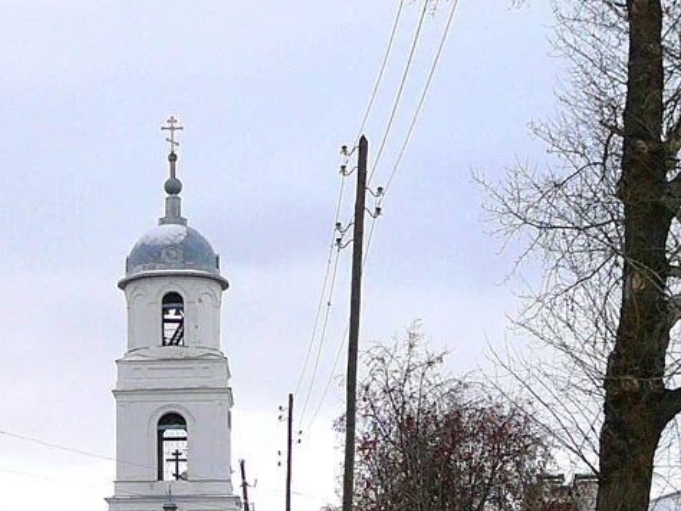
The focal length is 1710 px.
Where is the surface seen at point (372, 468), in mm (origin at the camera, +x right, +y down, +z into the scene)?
(609, 4003, 32102)

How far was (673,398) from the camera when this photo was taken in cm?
1604

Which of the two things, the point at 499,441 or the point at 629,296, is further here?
the point at 499,441

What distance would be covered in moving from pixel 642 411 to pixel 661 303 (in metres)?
1.02

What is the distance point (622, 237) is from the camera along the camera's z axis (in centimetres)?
1627

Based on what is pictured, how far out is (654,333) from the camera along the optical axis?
16.0 meters

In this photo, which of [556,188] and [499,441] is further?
[499,441]

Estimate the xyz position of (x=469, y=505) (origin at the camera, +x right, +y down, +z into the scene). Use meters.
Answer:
(2.16, 4.23, 28.92)

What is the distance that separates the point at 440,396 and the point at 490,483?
232 centimetres

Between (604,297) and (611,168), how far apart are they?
4.06 feet

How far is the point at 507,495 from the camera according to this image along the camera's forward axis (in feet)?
98.7

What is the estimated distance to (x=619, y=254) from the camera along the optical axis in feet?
52.9

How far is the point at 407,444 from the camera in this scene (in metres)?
29.9

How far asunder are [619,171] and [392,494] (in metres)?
14.2

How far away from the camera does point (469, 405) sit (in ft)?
102

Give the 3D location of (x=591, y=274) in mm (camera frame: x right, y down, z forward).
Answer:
(2341, 188, 16292)

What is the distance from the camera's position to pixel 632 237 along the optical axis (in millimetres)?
16182

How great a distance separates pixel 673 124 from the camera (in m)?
16.3

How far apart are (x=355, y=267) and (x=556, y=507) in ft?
18.4

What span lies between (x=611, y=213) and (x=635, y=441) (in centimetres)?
216
